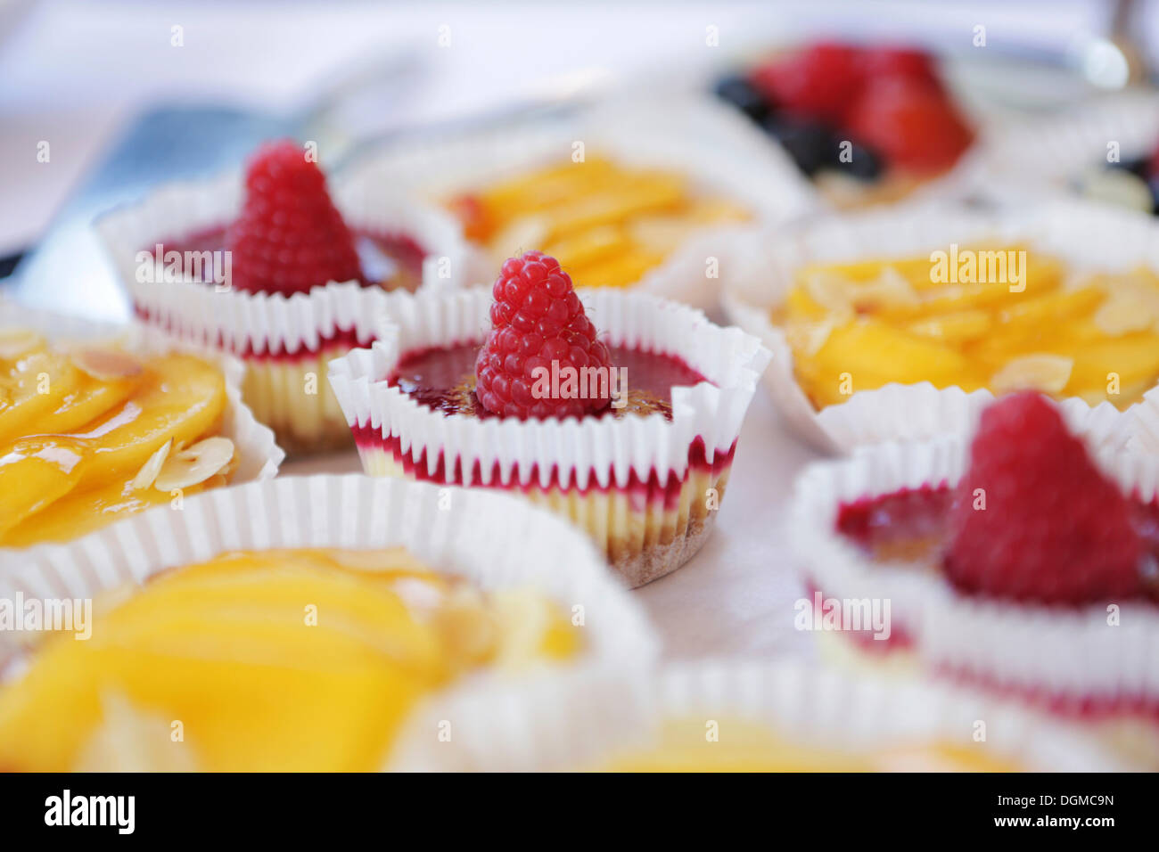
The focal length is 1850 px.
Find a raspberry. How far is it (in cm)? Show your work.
Pixel: (1039, 515)
Opposite edges: (984, 413), (1089, 601)
Size in the image = √((1089 − 984)² + (601 − 413)²) = 215 px
Physical size ≈ 2.5 cm
Distance = focal length × physical size / size in the image = 1850 × 2.5 / 215 = 21.5 cm
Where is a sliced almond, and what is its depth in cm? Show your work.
Pixel: (195, 463)
Opposite edges: (153, 486), (232, 444)
Size in the image = √((232 − 153)² + (486 − 444)²) = 89 px
Physical size ≈ 1.3 cm
Distance = focal length × physical size / size in the image = 1850 × 1.3 / 89 = 27.0 cm
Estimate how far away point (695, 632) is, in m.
0.261
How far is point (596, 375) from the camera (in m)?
0.264
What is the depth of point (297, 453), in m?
0.306
